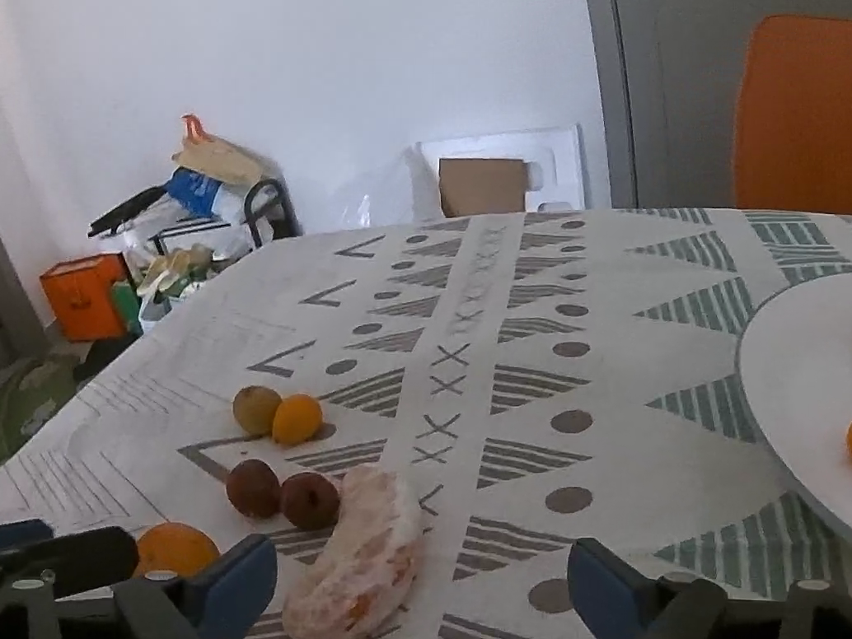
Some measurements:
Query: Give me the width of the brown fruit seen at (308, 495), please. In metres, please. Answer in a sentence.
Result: Edge to edge, the brown fruit seen at (308, 495) spans 0.025 metres.
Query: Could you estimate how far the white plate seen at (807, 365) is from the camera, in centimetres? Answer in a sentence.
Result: The white plate seen at (807, 365) has a depth from the camera of 24.6 centimetres.
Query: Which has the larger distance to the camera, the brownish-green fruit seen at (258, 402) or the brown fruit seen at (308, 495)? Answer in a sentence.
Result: Between the brownish-green fruit seen at (258, 402) and the brown fruit seen at (308, 495), the greater distance from the camera belongs to the brownish-green fruit.
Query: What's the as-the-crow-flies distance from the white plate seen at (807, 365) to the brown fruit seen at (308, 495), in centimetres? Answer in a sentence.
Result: The distance from the white plate seen at (807, 365) to the brown fruit seen at (308, 495) is 23.3 centimetres.
